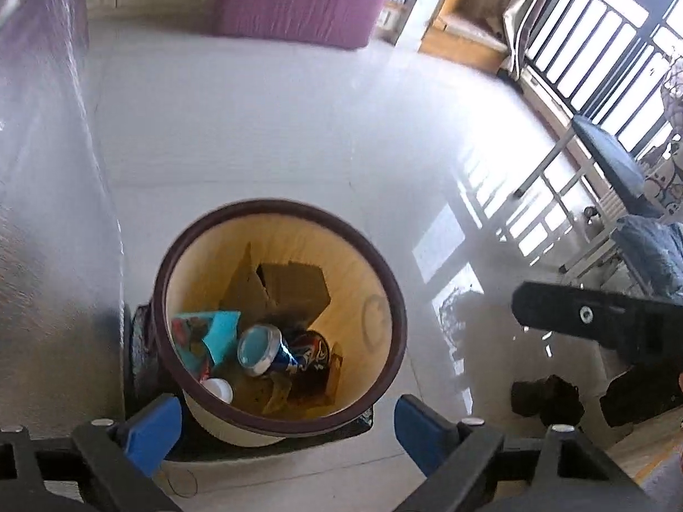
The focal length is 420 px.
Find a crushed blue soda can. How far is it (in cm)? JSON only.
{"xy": [262, 352], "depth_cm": 42.6}
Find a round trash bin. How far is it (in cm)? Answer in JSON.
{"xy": [364, 317], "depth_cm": 46.3}
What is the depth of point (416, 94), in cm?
165.2
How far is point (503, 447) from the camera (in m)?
0.084
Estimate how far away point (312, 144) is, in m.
1.288
